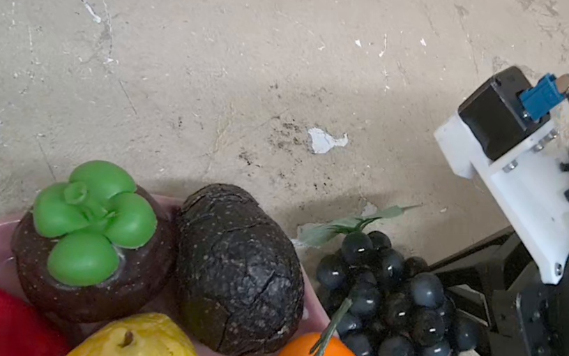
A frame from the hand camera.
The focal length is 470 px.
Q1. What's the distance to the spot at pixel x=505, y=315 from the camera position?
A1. Somewhere near 19.2 cm.

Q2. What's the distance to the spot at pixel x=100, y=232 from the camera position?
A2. Somewhere near 20.8 cm.

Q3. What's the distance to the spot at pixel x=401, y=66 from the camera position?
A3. Somewhere near 40.6 cm.

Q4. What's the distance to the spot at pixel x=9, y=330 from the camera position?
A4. Somewhere near 20.6 cm.

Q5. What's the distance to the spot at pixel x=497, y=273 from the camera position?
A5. Somewhere near 20.9 cm.

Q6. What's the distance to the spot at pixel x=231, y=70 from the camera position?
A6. Somewhere near 35.6 cm.

